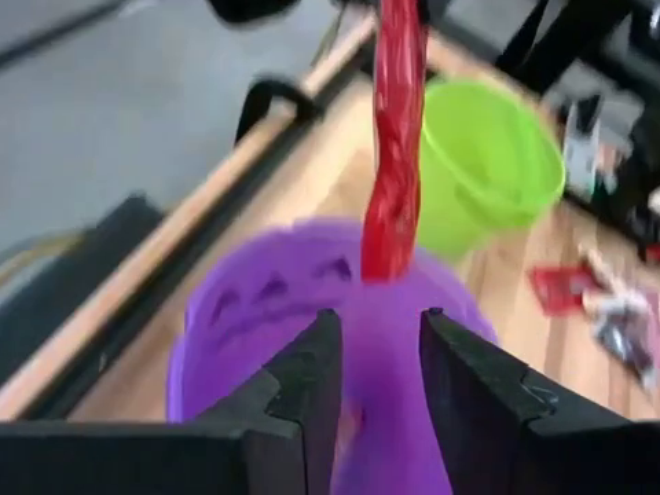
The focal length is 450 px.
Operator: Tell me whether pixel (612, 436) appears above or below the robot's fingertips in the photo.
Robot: below
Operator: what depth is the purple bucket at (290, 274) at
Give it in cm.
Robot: 28.1 centimeters
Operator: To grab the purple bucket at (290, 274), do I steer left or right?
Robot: left
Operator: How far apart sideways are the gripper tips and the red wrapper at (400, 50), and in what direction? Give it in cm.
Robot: right: 0.6 centimeters
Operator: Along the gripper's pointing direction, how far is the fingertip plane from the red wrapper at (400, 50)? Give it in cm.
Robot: 3.9 centimeters
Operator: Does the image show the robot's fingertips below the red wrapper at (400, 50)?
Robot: yes
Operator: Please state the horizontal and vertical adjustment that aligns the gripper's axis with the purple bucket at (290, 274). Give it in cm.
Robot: left: 4.3 centimeters and down: 5.4 centimeters
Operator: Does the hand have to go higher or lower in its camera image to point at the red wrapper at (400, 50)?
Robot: up
